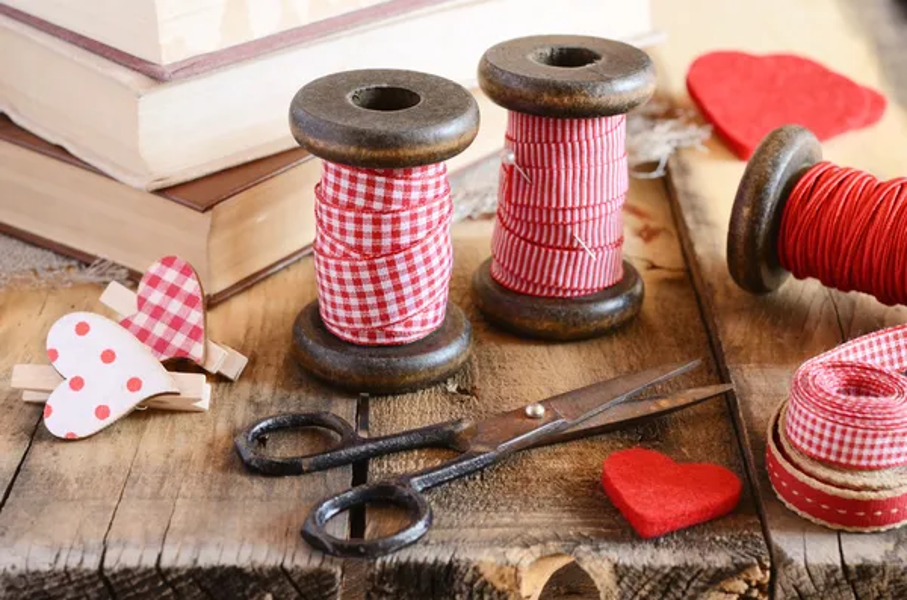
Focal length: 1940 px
1. Estimate how far from the lens the wooden spool @ 381,142 is. Answer in a sentence.
In this image, the depth of the wooden spool @ 381,142 is roughly 491 millimetres.
2. Which is bigger, the wooden spool @ 381,142 or the wooden clothespin @ 102,378? Answer in a sentence.
Between the wooden clothespin @ 102,378 and the wooden spool @ 381,142, the one that would be longer end to end is the wooden spool.
3. Quick one: the vintage metal scissors @ 457,437 or the sewing ribbon spool @ 381,230, which is bigger? Answer in a sentence.
In actual size, the bigger of the sewing ribbon spool @ 381,230 and the vintage metal scissors @ 457,437 is the vintage metal scissors.
4. Estimate the actual length of the large red felt heart @ 777,97. Answer in a sentence.
From one end to the other, the large red felt heart @ 777,97 is roughly 71 millimetres.
5. Seen from the camera, which is farther off, the sewing ribbon spool @ 381,230 or the large red felt heart @ 777,97? Answer in a sentence.
Of the sewing ribbon spool @ 381,230 and the large red felt heart @ 777,97, the camera is farther from the large red felt heart.
6. Is the wooden spool @ 381,142's width under 80 millimetres? Answer yes or no.
yes
